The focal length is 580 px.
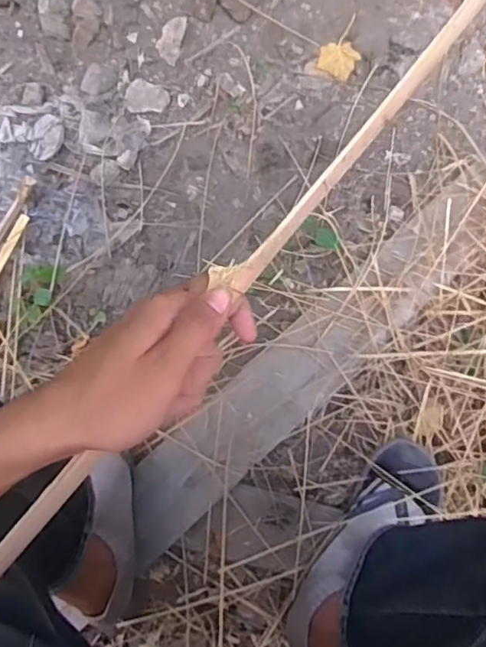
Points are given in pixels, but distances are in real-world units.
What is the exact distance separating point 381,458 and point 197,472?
0.25 m

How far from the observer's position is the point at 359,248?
86.1 centimetres

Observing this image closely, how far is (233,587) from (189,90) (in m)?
0.73

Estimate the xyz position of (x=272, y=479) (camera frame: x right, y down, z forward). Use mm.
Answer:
(39, 206, 803)

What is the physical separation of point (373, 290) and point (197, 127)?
377mm

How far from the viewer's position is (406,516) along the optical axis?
29.80 inches

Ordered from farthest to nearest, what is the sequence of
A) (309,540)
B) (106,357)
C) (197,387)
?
(309,540)
(197,387)
(106,357)

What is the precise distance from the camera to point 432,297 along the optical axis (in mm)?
850

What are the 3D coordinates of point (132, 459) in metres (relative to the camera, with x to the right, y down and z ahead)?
(-0.151, 0.182, 0.811)

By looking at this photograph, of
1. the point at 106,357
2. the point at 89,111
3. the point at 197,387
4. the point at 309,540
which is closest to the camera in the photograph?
the point at 106,357

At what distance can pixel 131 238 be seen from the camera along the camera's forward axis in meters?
0.87

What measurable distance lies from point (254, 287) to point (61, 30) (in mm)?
520

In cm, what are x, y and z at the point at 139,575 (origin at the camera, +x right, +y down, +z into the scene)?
(-13.5, 32.6, 79.1)

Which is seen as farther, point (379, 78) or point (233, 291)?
point (379, 78)

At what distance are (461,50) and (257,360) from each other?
59.6 cm

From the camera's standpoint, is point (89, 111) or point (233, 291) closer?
point (233, 291)

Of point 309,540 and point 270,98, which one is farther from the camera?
point 270,98

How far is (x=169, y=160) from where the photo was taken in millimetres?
894

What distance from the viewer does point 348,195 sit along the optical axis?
2.965ft

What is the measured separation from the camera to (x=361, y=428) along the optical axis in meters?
0.83

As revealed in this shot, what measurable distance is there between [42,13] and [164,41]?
205mm

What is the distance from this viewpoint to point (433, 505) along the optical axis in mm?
753

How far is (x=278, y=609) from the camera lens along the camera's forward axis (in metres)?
0.78
